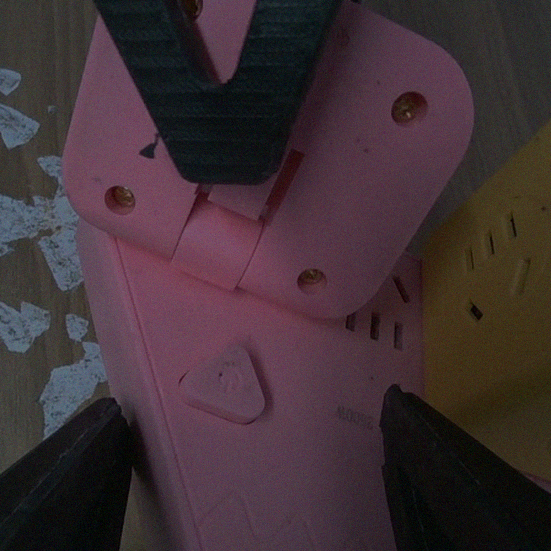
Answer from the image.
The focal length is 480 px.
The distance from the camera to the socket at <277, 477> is 8 centimeters.
